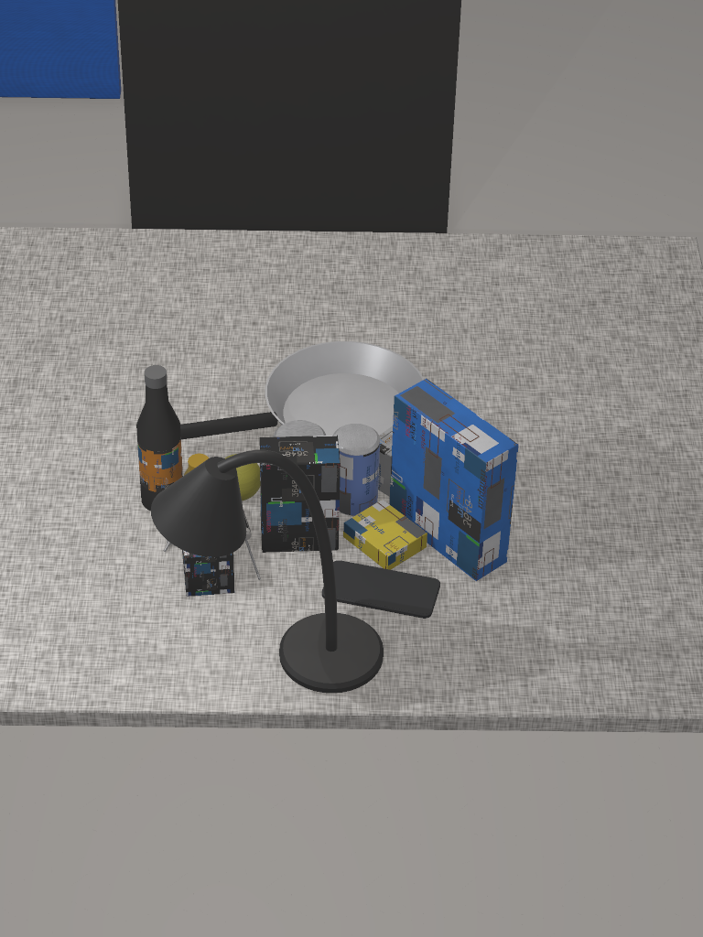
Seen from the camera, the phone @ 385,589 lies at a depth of 9.0 ft.
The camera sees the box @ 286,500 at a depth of 9.0 ft.
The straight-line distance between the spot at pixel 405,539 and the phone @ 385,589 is 0.3 ft.
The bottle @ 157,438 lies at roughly 9.1 ft from the camera.
